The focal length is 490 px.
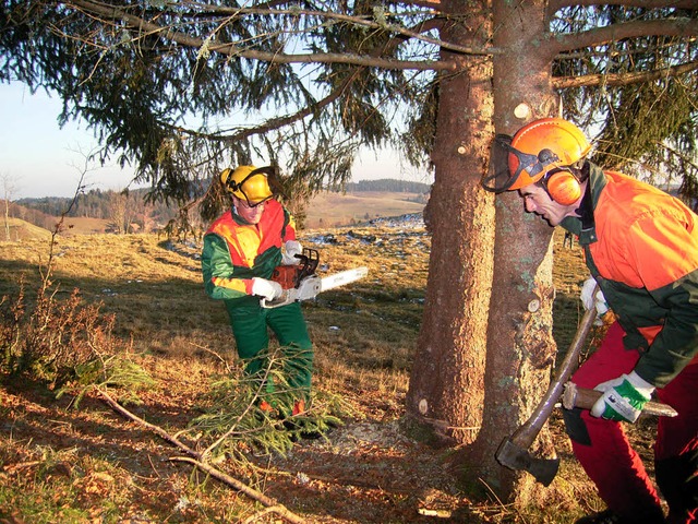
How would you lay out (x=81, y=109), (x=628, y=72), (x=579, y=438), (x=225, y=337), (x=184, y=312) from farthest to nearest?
(x=184, y=312)
(x=225, y=337)
(x=81, y=109)
(x=628, y=72)
(x=579, y=438)

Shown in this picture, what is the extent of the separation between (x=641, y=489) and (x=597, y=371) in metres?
0.65

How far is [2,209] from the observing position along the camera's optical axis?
69.8 metres

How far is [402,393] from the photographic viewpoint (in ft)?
18.4

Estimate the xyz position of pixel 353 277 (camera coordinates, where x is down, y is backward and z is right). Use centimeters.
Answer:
(16, -503, 5)

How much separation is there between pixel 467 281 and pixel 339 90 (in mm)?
2358

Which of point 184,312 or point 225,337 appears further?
point 184,312

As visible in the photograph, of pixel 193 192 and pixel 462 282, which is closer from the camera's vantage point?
pixel 462 282

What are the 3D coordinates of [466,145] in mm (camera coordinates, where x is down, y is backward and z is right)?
(-888, -3760, 896)

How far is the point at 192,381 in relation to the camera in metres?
5.65

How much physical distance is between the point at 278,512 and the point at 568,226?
2.17 metres

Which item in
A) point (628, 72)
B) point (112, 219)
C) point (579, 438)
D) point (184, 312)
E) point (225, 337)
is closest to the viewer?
point (579, 438)

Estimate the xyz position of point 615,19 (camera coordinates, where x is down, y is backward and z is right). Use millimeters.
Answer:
(-1905, -3861, 2093)

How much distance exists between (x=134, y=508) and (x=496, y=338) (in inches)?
90.9

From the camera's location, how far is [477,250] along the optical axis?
382cm

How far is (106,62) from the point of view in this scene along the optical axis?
509 centimetres

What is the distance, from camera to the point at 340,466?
3.58 meters

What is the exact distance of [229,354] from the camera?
7.66 meters

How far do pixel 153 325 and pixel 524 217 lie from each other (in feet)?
28.1

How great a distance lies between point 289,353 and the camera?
166 inches

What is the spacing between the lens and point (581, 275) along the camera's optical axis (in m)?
22.4

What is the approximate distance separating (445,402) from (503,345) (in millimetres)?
1034

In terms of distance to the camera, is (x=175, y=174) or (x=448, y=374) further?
(x=175, y=174)
